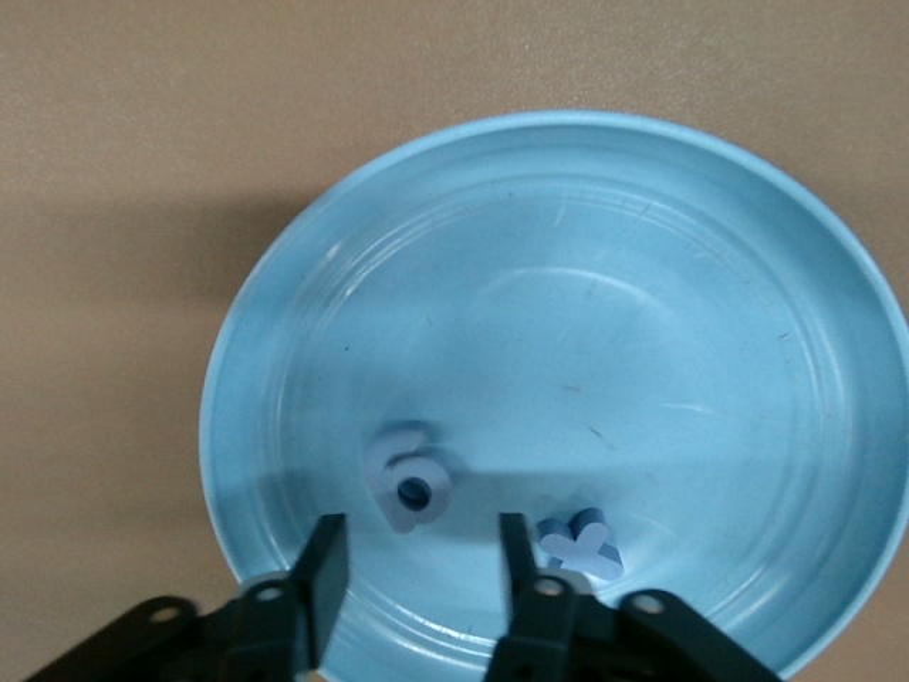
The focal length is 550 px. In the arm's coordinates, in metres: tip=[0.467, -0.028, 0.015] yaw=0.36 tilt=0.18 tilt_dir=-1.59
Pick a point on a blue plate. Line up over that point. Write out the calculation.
Blue plate: pixel (622, 320)
Going straight down, the gripper lands at: (425, 523)
Offset right in the picture ≈ 0.058 m
Offset up in the picture ≈ 0.065 m
Picture right, in the arm's axes = (cos(yaw), sin(yaw)) = (cos(0.36), sin(0.36)) = (0.936, 0.352)
Picture up, in the arm's axes = (-sin(yaw), cos(yaw)) = (-0.352, 0.936)
Move = offset right * picture right + offset up * picture up = 0.058 * (0.936, 0.352) + 0.065 * (-0.352, 0.936) = (0.031, 0.081) m
Target = tip + move = (0.467, -0.028) + (0.031, 0.081) = (0.498, 0.053) m
Length of the move = sqrt(0.031^2 + 0.081^2) = 0.087 m
Already lined up (within 0.02 m)? 0.087 >= 0.02, so no
